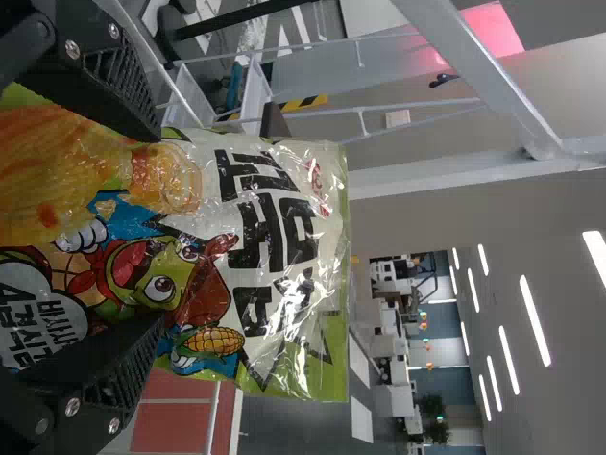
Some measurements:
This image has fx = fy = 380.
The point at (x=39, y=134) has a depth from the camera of 0.162 m.
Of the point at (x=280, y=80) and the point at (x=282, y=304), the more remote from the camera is the point at (x=280, y=80).
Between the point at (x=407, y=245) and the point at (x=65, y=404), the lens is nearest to the point at (x=65, y=404).
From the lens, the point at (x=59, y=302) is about 0.154 m away.
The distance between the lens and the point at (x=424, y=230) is 2.107 m.
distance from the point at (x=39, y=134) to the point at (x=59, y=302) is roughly 0.073 m
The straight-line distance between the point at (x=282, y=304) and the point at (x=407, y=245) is 2.141 m.
